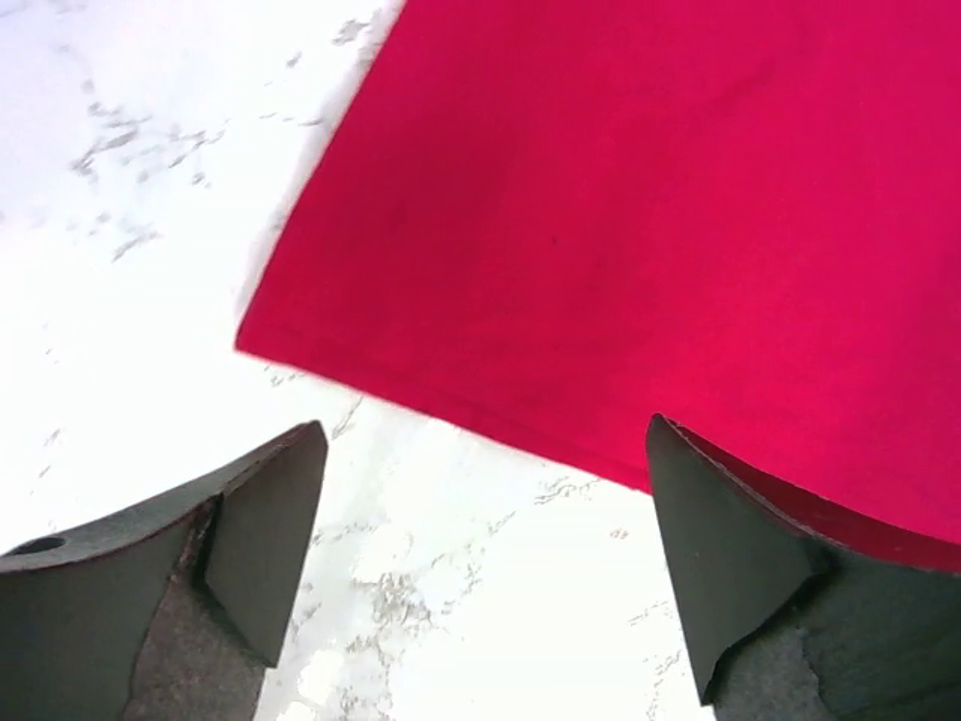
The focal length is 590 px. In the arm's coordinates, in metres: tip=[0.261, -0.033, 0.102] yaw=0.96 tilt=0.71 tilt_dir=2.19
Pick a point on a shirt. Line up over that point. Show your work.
Shirt: pixel (631, 226)
Where the gripper would land: (421, 362)
Error right in the picture ≈ 0.090 m
Error up in the picture ≈ 0.053 m
Picture right, in the arm's axes = (cos(yaw), sin(yaw)) = (cos(0.96), sin(0.96)) = (0.574, 0.819)
Picture up, in the arm's axes = (-sin(yaw), cos(yaw)) = (-0.819, 0.574)
Move = error right * picture right + error up * picture up = 0.090 * (0.574, 0.819) + 0.053 * (-0.819, 0.574) = (0.008, 0.104) m
Target = tip + move = (0.261, -0.033) + (0.008, 0.104) = (0.269, 0.071) m
Distance to move = sqrt(0.008^2 + 0.104^2) = 0.104 m
Already lined up (within 0.02 m)? 0.104 >= 0.02, so no
